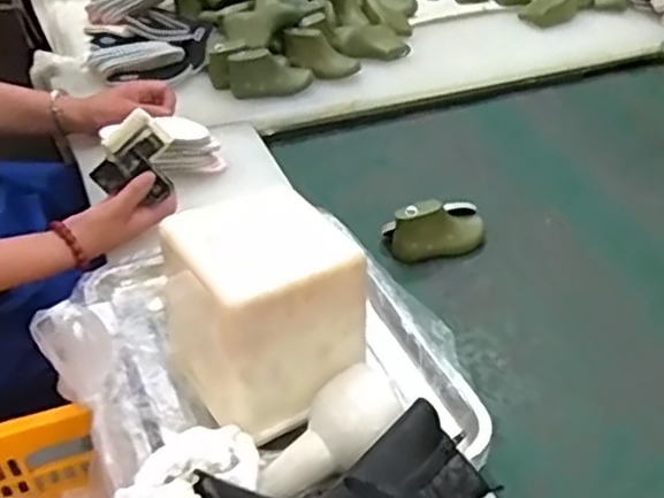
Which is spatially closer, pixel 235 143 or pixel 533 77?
pixel 235 143

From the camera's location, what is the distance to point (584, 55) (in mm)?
1422

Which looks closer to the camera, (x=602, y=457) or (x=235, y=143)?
(x=602, y=457)

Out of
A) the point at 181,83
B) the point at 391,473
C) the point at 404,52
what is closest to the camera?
the point at 391,473

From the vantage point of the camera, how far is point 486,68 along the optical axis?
1.35 m

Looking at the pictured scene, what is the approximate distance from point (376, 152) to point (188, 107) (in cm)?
29.6

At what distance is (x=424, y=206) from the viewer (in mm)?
939

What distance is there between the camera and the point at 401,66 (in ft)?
4.29

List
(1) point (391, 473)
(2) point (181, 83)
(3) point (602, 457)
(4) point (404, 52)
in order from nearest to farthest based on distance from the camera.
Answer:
(1) point (391, 473) < (3) point (602, 457) < (2) point (181, 83) < (4) point (404, 52)

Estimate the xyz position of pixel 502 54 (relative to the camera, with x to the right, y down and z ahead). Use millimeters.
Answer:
(327, -375, 1387)

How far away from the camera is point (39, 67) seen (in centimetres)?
128.1

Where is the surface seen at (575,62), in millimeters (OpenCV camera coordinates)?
(483, -371, 1414)

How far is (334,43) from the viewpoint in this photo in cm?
129.3

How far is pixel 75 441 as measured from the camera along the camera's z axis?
904 millimetres

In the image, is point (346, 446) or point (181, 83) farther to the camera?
point (181, 83)

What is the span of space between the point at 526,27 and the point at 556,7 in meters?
0.07

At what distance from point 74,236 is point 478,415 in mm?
490

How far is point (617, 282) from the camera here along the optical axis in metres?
0.95

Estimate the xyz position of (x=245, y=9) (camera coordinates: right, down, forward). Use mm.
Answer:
(-148, -417, 1308)

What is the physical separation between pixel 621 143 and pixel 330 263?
775mm

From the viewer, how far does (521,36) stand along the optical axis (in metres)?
1.45

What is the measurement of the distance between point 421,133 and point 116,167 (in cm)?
49.2

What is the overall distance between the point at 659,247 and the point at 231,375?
0.68 m
